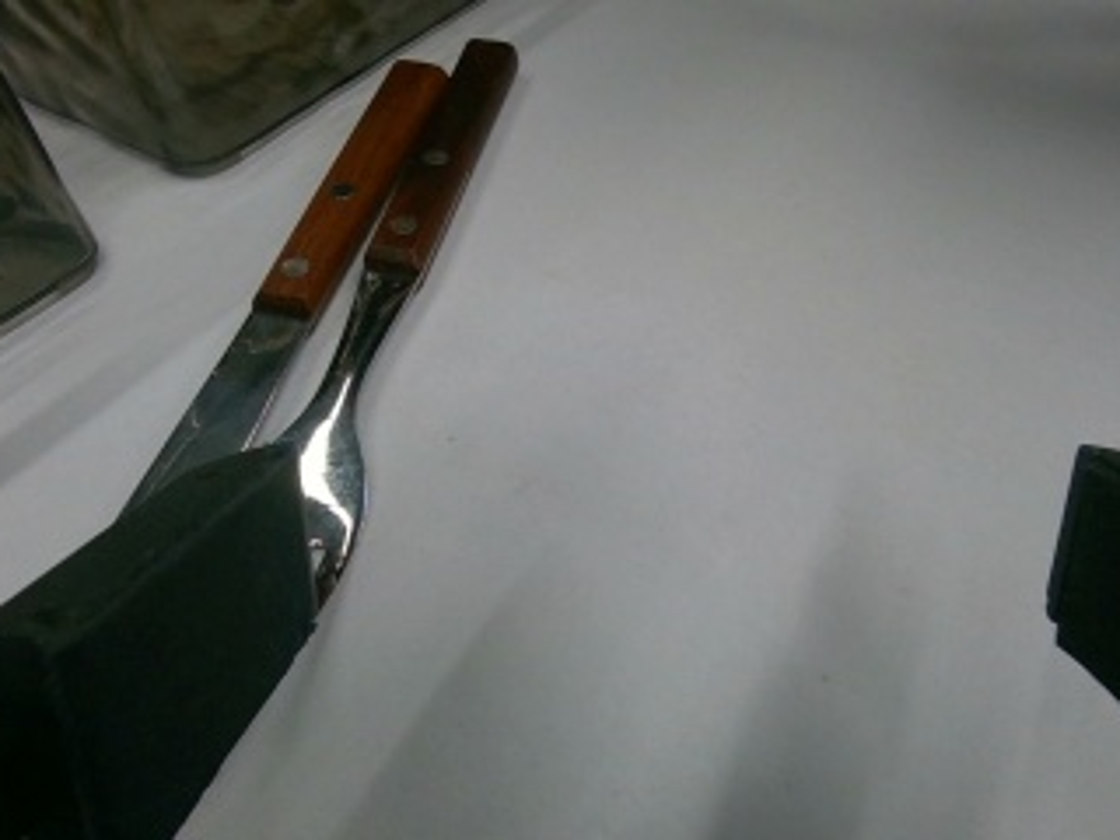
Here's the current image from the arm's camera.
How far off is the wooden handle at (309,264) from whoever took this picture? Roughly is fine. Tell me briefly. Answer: Close to 16 cm.
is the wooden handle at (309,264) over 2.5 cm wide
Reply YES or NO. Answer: NO
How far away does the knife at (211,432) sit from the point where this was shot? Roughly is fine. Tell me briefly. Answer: Approximately 14 cm.
